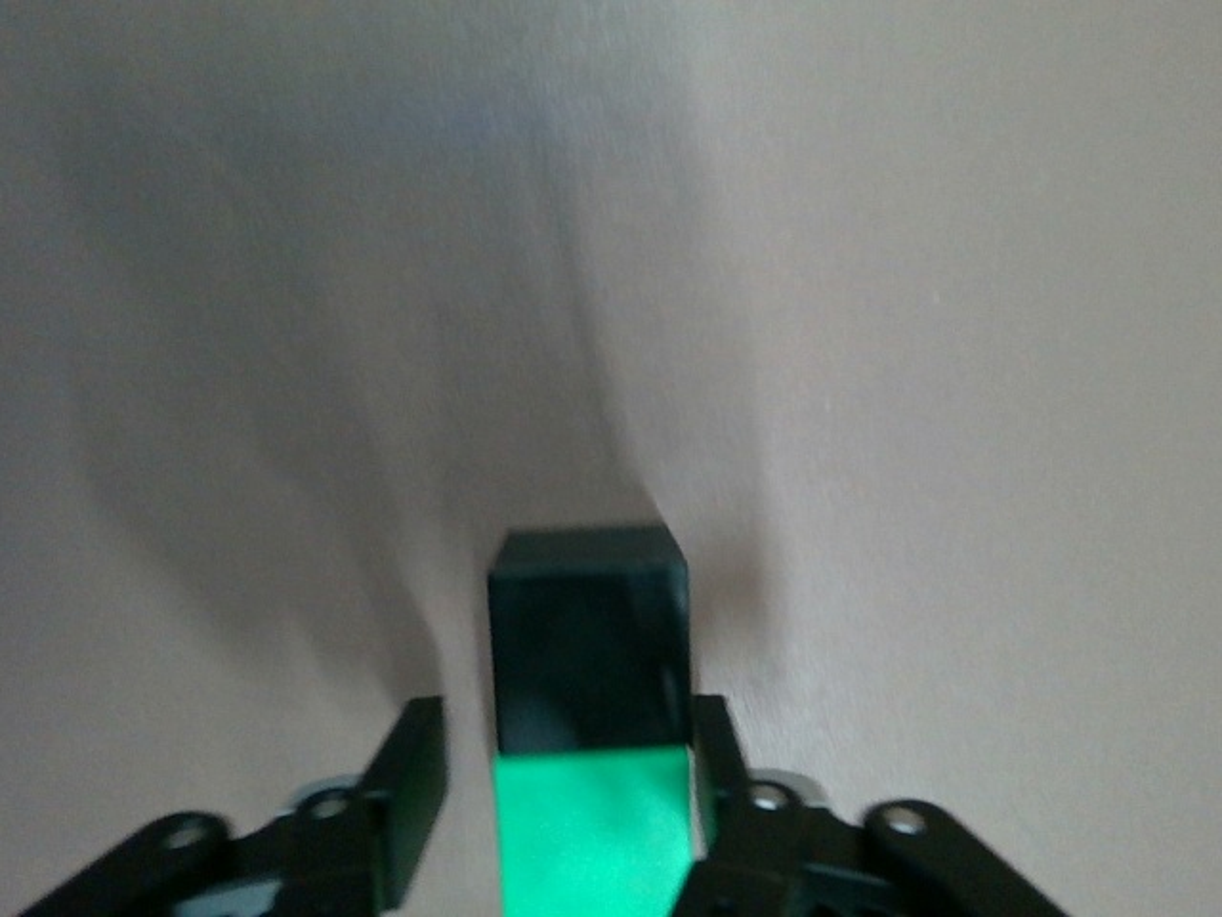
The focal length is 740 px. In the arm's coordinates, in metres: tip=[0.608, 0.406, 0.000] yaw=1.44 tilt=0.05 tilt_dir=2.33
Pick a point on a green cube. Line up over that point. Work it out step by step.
Green cube: pixel (590, 831)
Going straight down, the gripper lands at: (567, 730)
Error right in the picture ≈ 0.005 m
Error up in the picture ≈ 0.000 m
Picture right, in the arm's axes = (cos(yaw), sin(yaw)) = (cos(1.44), sin(1.44)) = (0.130, 0.991)
Picture up, in the arm's axes = (-sin(yaw), cos(yaw)) = (-0.991, 0.130)
Move = error right * picture right + error up * picture up = 0.005 * (0.130, 0.991) + 0.000 * (-0.991, 0.130) = (0.001, 0.005) m
Goal = tip + move = (0.608, 0.406) + (0.001, 0.005) = (0.609, 0.411) m
Length of the move = sqrt(0.001^2 + 0.005^2) = 0.005 m
Lined up to begin with (within 0.02 m)? 0.005 < 0.02, so yes
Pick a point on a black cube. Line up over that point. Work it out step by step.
Black cube: pixel (587, 640)
Going straight down, the gripper lands at: (567, 730)
Error right in the picture ≈ 0.005 m
Error up in the picture ≈ 0.033 m
Picture right, in the arm's axes = (cos(yaw), sin(yaw)) = (cos(1.44), sin(1.44)) = (0.130, 0.991)
Picture up, in the arm's axes = (-sin(yaw), cos(yaw)) = (-0.991, 0.130)
Move = error right * picture right + error up * picture up = 0.005 * (0.130, 0.991) + 0.033 * (-0.991, 0.130) = (-0.032, 0.009) m
Goal = tip + move = (0.608, 0.406) + (-0.032, 0.009) = (0.576, 0.415) m
Length of the move = sqrt((-0.032)^2 + 0.009^2) = 0.033 m
Lined up to begin with (within 0.02 m)? 0.033 >= 0.02, so no
